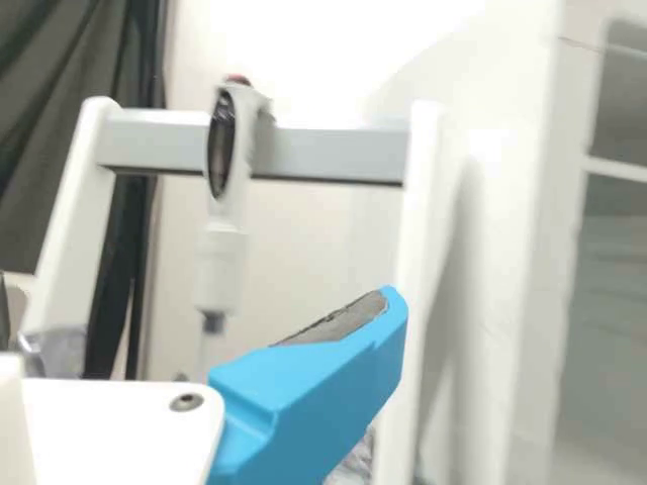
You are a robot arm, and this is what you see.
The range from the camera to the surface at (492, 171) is 0.31 m.
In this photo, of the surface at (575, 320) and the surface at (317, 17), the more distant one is the surface at (317, 17).
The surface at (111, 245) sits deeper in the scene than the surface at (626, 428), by 0.65 m.
